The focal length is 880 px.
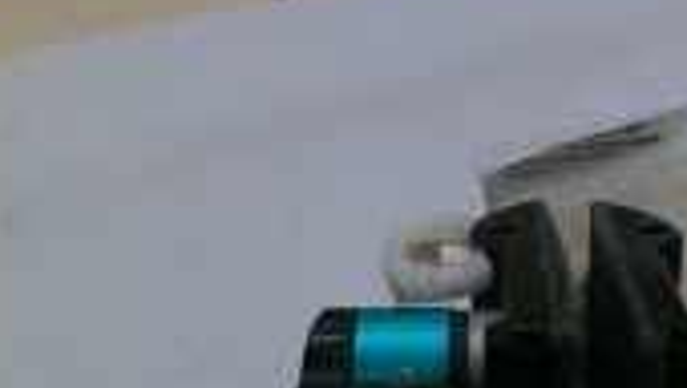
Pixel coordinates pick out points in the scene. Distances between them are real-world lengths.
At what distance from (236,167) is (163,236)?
0.030m

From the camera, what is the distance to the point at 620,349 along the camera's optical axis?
0.083 metres

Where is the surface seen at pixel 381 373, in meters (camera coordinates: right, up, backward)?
(0.004, -0.017, -0.083)

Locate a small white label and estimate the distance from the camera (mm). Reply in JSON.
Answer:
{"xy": [592, 155], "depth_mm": 138}

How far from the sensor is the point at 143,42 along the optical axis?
28.5 centimetres

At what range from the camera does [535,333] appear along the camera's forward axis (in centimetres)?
7.8

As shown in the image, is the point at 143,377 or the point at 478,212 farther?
the point at 478,212

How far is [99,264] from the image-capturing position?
22.2 cm

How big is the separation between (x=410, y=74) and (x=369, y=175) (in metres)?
0.047

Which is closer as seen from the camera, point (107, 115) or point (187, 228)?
point (187, 228)

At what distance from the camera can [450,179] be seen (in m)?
0.244

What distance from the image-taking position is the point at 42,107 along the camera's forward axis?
0.858 feet

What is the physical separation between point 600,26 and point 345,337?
24.2cm

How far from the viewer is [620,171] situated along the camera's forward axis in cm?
13.9

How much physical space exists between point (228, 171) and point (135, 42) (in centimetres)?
6.5

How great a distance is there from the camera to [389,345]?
0.084 metres

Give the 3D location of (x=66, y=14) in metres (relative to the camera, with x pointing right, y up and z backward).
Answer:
(-0.092, 0.060, -0.319)
